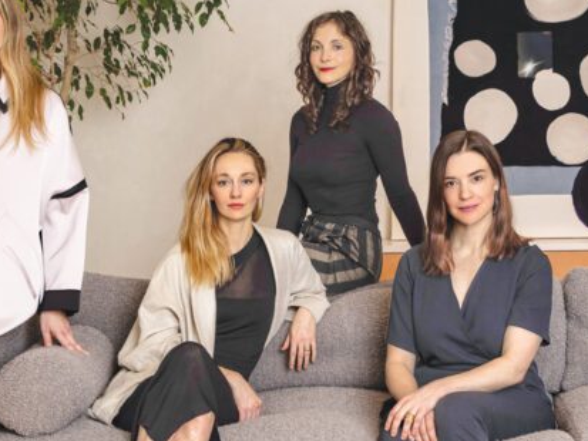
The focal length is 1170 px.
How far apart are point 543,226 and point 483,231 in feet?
6.63

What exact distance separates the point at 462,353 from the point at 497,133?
7.20 feet

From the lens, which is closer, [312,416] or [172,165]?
[312,416]

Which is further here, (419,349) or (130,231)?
(130,231)

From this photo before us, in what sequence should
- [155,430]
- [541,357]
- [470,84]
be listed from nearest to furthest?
[155,430] < [541,357] < [470,84]

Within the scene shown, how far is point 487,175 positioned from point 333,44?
2.43 ft

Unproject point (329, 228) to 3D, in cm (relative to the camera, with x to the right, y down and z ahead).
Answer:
(11, 2, 354)

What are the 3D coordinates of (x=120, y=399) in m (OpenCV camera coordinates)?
(-0.43, 0.44, 2.94)

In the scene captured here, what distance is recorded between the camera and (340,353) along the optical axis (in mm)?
3321

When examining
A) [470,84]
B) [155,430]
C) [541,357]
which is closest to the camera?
[155,430]

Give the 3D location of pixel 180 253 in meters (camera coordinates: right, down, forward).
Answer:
(-0.30, 0.09, 3.11)

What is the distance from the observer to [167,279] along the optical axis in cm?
308

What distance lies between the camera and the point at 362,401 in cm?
310

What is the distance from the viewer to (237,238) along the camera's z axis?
10.3ft

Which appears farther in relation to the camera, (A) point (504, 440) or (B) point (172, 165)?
(B) point (172, 165)

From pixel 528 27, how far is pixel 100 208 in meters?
2.01

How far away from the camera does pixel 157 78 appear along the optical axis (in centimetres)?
485

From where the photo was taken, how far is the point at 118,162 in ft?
16.5

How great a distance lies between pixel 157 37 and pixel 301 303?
2062mm

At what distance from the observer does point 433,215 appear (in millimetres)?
3069

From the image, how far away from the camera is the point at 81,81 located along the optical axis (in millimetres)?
4943

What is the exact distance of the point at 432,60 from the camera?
4.99m

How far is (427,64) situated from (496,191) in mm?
2051
